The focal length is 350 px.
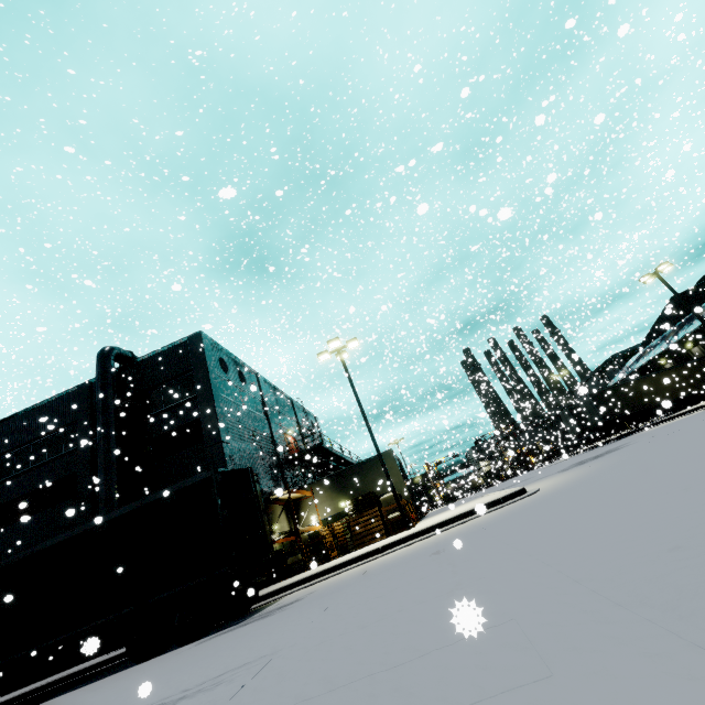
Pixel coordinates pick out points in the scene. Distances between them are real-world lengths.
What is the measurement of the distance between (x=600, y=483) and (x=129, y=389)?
24.3 meters

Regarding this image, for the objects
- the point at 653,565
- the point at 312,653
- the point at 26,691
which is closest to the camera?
the point at 653,565

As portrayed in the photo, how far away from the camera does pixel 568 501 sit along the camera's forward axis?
6391mm

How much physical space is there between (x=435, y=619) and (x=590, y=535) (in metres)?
1.80

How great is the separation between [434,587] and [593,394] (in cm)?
3558

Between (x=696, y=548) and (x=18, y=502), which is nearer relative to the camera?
(x=696, y=548)

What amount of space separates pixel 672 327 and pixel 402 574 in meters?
45.0

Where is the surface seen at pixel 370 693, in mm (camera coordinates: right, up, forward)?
(104, -1946, 2012)

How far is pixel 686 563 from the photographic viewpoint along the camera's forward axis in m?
2.03

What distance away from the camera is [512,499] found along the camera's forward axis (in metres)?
11.5

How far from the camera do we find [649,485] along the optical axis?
15.7ft

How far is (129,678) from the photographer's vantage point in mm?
7082

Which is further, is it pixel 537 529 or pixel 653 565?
pixel 537 529

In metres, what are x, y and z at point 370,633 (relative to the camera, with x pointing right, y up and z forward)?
(0.16, -2.55, 3.20)

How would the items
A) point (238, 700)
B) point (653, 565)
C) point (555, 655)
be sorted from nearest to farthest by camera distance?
point (555, 655)
point (653, 565)
point (238, 700)

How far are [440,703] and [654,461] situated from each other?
8.09 metres

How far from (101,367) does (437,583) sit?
76.1 feet

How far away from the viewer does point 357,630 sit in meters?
3.52

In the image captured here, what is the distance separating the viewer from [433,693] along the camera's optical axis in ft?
5.64

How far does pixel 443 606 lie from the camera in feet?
10.2

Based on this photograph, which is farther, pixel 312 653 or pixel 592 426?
pixel 592 426

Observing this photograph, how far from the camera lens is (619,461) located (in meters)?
10.5

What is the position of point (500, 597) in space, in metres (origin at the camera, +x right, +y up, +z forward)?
(1.14, -1.88, 2.70)
